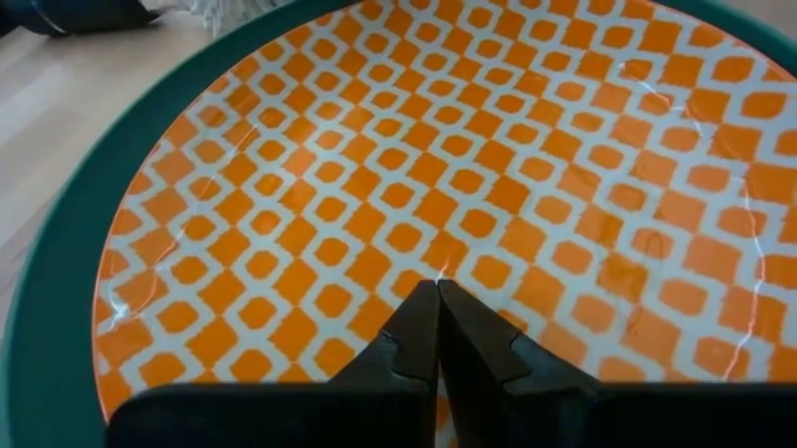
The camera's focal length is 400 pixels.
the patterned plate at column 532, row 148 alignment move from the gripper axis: 4 cm right, then 3 cm up.
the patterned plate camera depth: 15 cm.
